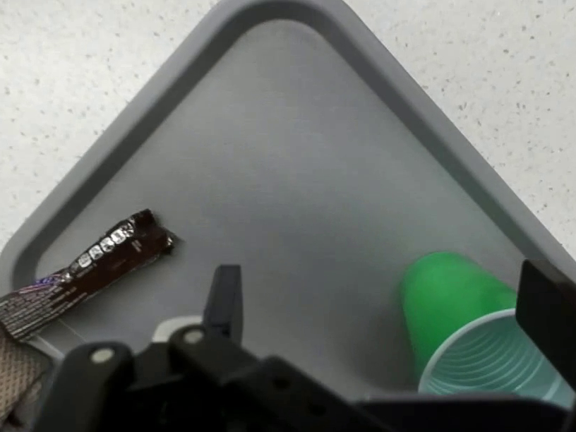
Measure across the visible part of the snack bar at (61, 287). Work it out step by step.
Real size ≈ 12.0 cm
Endpoints: (0, 325), (162, 226)
Size in pixels = √((162 - 0)² + (325 - 226)²) = 190 px
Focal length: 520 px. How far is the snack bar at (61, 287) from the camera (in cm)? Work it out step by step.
Depth = focal length × real size / size in pixels = 520 × 12.0 / 190 = 32.8 cm
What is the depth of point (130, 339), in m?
0.373
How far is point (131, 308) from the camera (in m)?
0.365
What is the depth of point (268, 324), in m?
0.368
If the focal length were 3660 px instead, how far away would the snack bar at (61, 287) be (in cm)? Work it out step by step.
Depth = focal length × real size / size in pixels = 3660 × 12.0 / 190 = 231.2 cm
